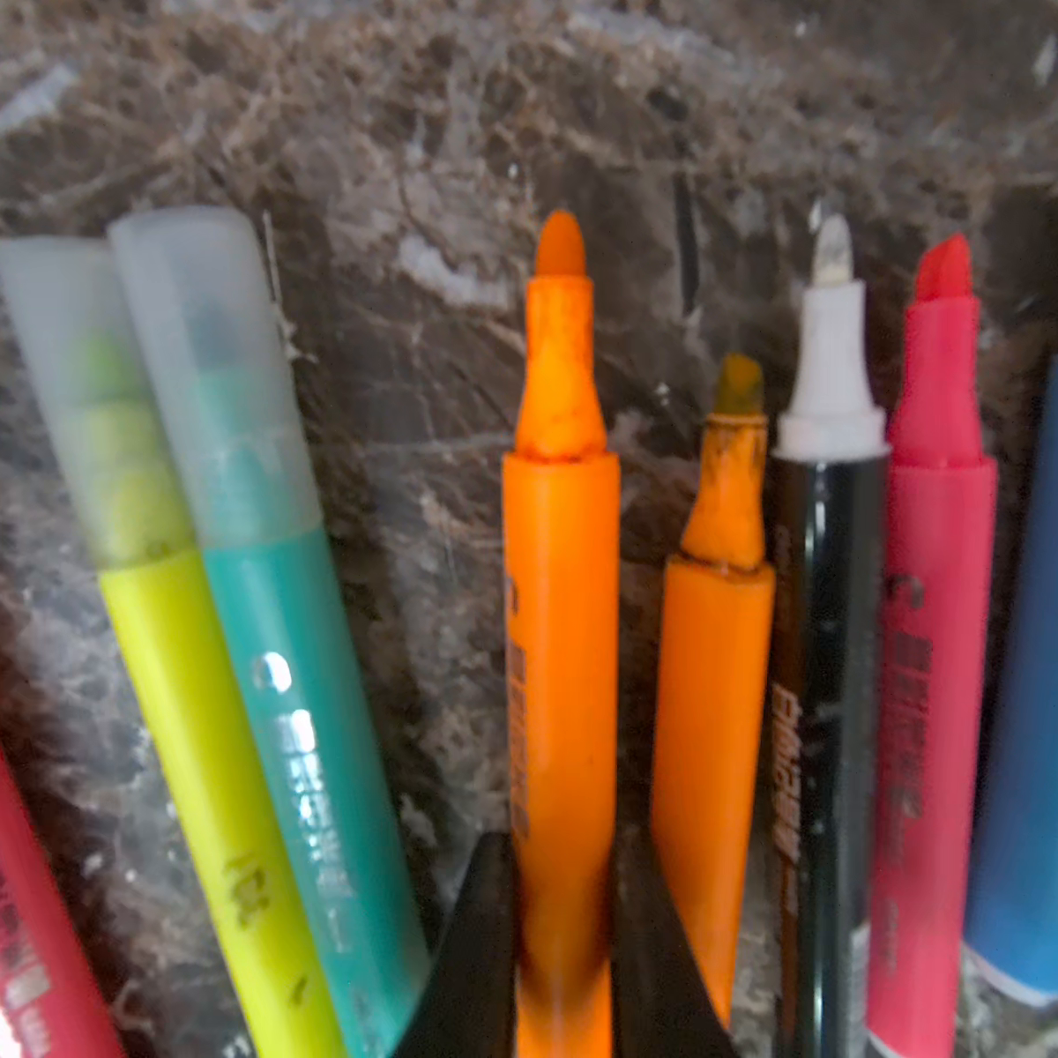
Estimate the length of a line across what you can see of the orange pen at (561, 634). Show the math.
True size ≈ 1.4 cm
Opposite edges: (508, 634), (616, 634)
Apparent size = 616 - 508 = 108 px
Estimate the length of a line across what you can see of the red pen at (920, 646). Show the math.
True size ≈ 1.3 cm
Opposite edges: (883, 645), (984, 649)
Apparent size = √((984 - 883)² + (649 - 645)²) = 101 px
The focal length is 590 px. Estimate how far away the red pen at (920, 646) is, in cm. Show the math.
Depth = focal length · true size / apparent size = 590 · 1.3 / 101 = 7.6 cm
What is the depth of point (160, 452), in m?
0.07
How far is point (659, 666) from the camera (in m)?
0.09
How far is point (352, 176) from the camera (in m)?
0.08
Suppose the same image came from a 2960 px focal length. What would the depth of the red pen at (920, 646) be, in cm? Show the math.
Depth = focal length · true size / apparent size = 2960 · 1.3 / 101 = 38.1 cm
